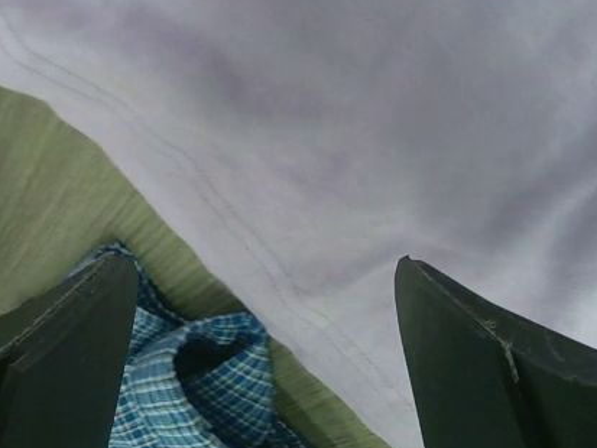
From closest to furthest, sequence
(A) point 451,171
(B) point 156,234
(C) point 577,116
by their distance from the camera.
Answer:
(C) point 577,116, (A) point 451,171, (B) point 156,234

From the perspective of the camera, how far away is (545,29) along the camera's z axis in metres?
0.12

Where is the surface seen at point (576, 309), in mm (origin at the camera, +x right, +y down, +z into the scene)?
(77, 24, 161)

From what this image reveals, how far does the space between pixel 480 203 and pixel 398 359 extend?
0.07 metres

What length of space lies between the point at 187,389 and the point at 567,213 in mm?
155

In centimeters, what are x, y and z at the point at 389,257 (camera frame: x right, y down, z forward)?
(2.8, 1.0, 18.0)

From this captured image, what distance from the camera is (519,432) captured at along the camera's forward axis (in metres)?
0.08

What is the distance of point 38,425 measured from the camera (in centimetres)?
8.6

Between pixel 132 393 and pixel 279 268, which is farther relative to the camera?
pixel 132 393

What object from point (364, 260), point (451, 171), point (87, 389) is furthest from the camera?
point (364, 260)

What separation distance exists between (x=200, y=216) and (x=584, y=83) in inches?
5.17

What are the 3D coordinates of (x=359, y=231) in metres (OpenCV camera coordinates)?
(0.019, 0.002, 0.179)

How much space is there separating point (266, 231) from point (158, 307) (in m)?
0.08

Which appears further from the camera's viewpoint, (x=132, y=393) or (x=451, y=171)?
(x=132, y=393)

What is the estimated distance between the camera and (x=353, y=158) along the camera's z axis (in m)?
0.17

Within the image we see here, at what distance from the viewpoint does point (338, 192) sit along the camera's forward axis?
17.5 cm

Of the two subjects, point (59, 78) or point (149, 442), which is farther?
point (149, 442)

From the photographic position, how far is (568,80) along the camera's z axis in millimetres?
129

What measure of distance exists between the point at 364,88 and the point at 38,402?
108 millimetres

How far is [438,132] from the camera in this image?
5.89 inches

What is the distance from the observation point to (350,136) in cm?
16.2

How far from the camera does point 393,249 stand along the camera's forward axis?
0.18 meters

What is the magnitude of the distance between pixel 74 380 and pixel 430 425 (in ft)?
0.23
